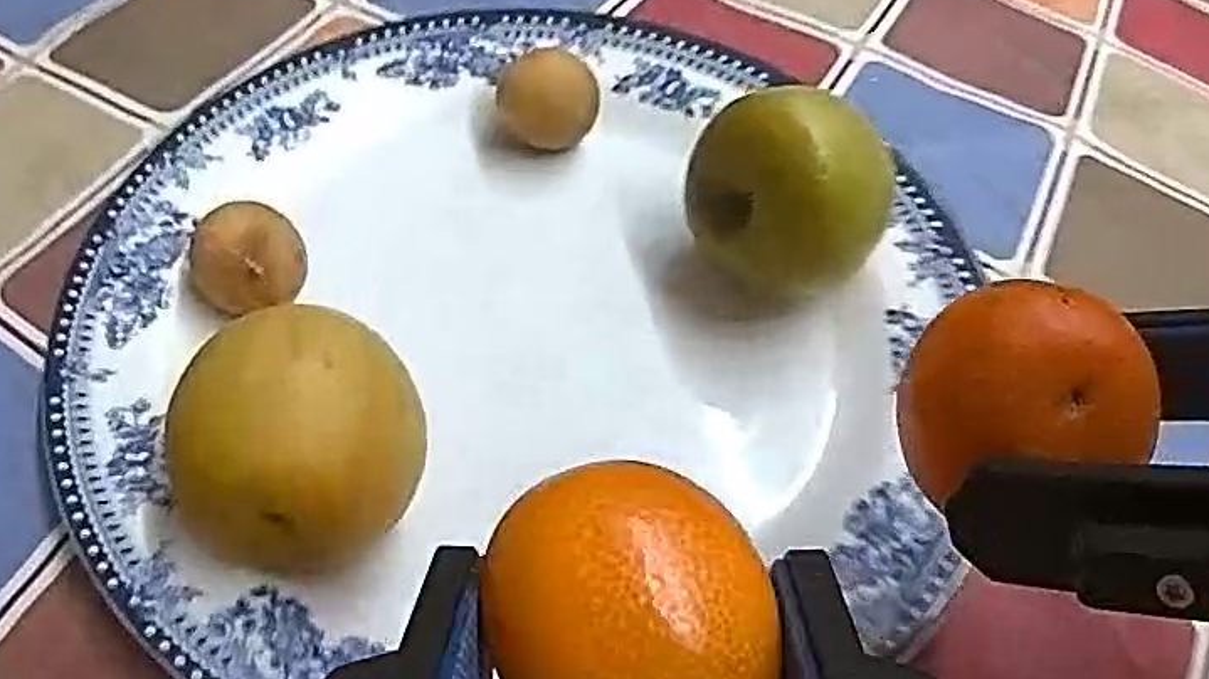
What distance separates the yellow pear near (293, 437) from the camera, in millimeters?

Approx. 167 millimeters.

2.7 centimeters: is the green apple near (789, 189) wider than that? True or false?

True.

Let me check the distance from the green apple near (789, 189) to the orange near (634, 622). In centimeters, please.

Approx. 13.8 centimeters.

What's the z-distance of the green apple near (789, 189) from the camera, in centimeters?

Approx. 22.2 centimeters.

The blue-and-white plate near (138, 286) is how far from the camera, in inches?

Approx. 8.8 inches.

